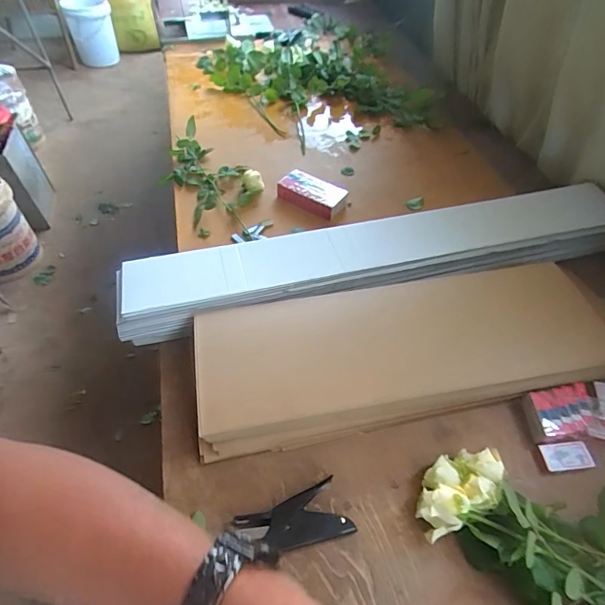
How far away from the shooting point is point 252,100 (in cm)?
125.8

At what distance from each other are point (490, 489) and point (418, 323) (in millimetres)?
253

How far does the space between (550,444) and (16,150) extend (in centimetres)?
210.5

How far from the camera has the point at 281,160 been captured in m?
1.084

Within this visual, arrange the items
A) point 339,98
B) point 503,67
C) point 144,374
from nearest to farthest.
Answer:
point 503,67 < point 339,98 < point 144,374

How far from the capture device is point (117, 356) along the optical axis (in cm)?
153.3

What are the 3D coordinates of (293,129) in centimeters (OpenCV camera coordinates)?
(-2.7, -49.5, 119.1)

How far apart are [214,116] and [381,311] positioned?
861mm

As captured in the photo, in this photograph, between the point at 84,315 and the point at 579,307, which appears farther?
the point at 84,315

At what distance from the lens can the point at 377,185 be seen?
1.023 m

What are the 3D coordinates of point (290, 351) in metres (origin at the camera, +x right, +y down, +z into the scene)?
(-0.020, 0.078, 0.671)

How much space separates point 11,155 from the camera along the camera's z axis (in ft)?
5.652

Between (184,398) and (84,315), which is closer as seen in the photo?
(184,398)

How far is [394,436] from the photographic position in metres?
0.629

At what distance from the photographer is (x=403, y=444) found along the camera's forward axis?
2.049ft

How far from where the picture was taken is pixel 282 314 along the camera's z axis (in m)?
0.698

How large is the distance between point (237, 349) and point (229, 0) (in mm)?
1640

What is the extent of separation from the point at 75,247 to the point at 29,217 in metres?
0.209

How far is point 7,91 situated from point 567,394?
7.884 feet

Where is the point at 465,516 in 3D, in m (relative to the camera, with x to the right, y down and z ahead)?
(0.195, 0.256, 0.497)

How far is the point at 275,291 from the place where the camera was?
0.711 metres

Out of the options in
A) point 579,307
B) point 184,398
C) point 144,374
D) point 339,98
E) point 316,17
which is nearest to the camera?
point 184,398
